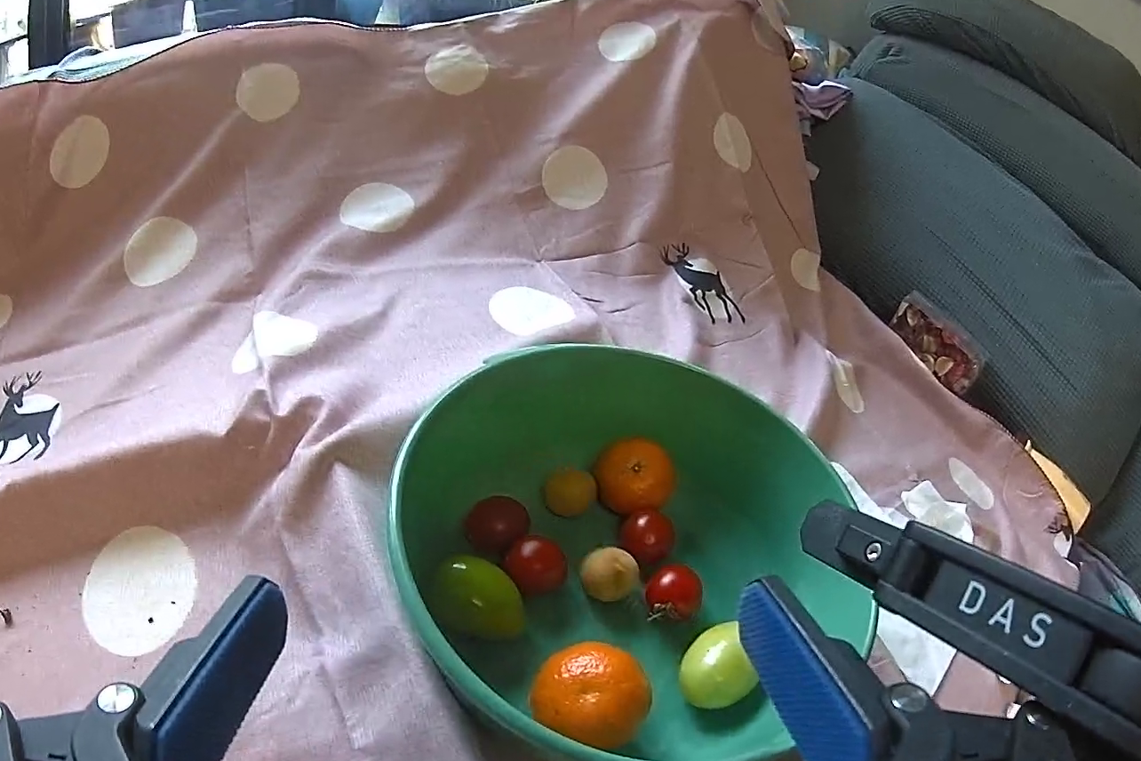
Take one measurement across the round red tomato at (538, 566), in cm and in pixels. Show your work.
True size ≈ 2.7 cm
Edge pixels: (519, 540), (554, 588)
Apparent size = √((554 - 519)² + (588 - 540)²) = 59 px
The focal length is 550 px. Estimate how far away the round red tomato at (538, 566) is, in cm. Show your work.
Distance from the camera = focal length · true size / apparent size = 550 · 2.7 / 59 = 25.2 cm
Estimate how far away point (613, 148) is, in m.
0.496
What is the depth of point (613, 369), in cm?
26.8
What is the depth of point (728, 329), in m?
0.472
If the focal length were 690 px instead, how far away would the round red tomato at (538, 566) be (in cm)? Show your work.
Distance from the camera = focal length · true size / apparent size = 690 · 2.7 / 59 = 31.6 cm
